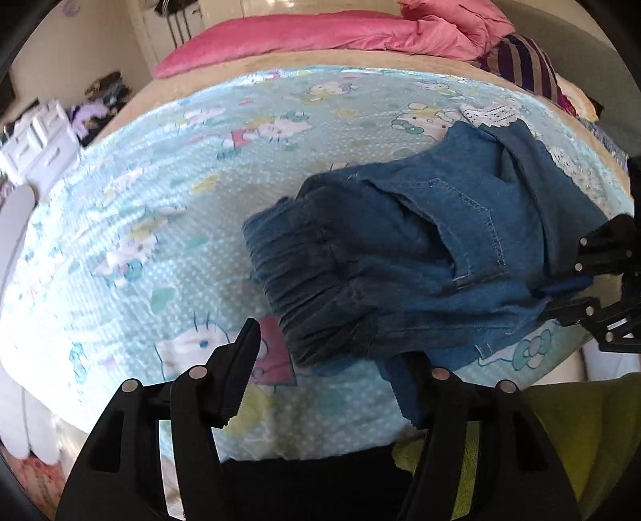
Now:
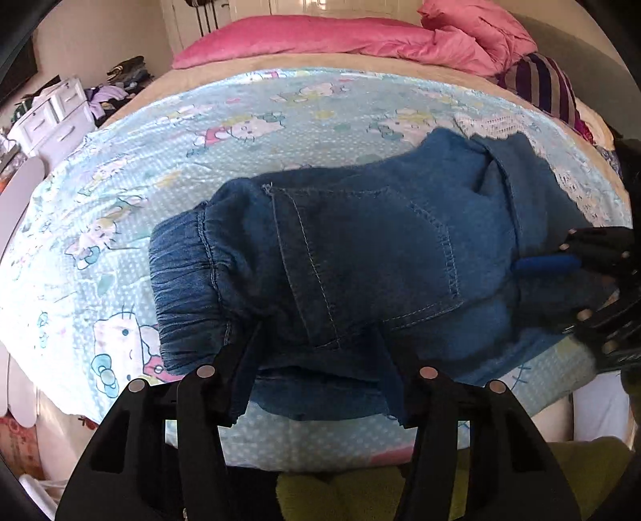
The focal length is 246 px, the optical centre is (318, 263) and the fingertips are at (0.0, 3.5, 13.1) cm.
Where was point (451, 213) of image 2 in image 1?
[489, 199]
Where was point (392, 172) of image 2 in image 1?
[434, 165]
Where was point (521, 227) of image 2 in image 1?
[540, 205]
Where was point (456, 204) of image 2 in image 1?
[491, 190]
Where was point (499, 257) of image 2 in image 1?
[529, 232]
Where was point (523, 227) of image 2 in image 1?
[542, 205]
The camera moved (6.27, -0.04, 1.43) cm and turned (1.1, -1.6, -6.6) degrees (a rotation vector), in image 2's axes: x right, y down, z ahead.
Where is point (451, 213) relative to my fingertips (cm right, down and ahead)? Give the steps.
Same point in image 1: (489, 199)
Lens distortion: too large to triangulate
Depth ≈ 15.8 cm
Right of the camera ≈ 9.7 cm
Down from the camera ≈ -3.6 cm
From the fingertips = (right, down, depth) − fingertips = (9.7, -3.6, 15.8) − (0.0, 3.5, 13.1) = (9.7, -7.1, 2.7) cm
Is that point where the fingertips would close? no
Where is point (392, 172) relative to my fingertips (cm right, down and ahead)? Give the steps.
Same point in image 1: (434, 165)
Lens distortion: too large to triangulate
Depth ≈ 19.0 cm
Right of the camera ≈ 6.2 cm
Down from the camera ≈ -7.6 cm
From the fingertips = (right, down, depth) − fingertips = (6.2, -7.6, 19.0) − (0.0, 3.5, 13.1) = (6.2, -11.1, 5.9) cm
Is that point where the fingertips would close? no
